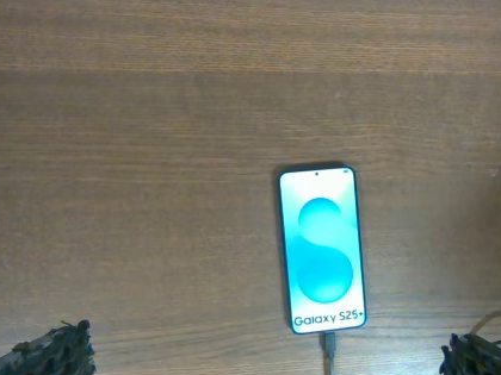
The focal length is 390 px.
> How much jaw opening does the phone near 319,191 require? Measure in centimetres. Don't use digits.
eight centimetres
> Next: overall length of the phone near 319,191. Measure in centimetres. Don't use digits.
sixteen centimetres
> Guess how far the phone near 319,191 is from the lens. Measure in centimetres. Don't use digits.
thirty-seven centimetres
